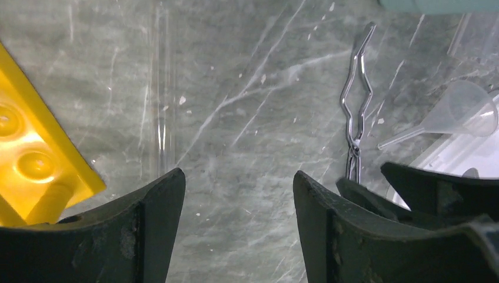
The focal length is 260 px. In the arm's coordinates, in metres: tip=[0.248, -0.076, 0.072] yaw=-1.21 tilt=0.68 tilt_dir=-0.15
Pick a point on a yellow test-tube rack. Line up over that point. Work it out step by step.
Yellow test-tube rack: at (35, 159)
Spot straight below the gripper: (211, 141)
Error right in the image ≈ -0.115 m
Error up in the image ≈ 0.003 m
Image right, in the arm's axes = (cos(yaw), sin(yaw)) = (cos(-1.21), sin(-1.21)) = (0.353, -0.936)
Image up, in the arm's axes = (-sin(yaw), cos(yaw)) = (0.936, 0.353)
Move = error right * image right + error up * image up = -0.115 * (0.353, -0.936) + 0.003 * (0.936, 0.353) = (-0.038, 0.109) m
New position = tip + move = (0.248, -0.076) + (-0.038, 0.109) = (0.210, 0.033) m
Distance to move = sqrt((-0.038)^2 + 0.109^2) = 0.115 m
Already lined up (within 0.02 m)? 0.115 >= 0.02, so no
